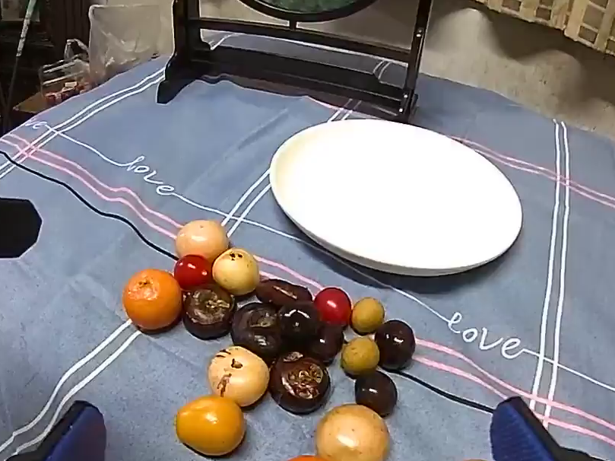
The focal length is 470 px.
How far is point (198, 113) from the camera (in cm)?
59.3
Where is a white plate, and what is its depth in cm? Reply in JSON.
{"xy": [395, 197], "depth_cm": 47.8}
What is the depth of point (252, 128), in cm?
56.6
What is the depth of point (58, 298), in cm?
35.6
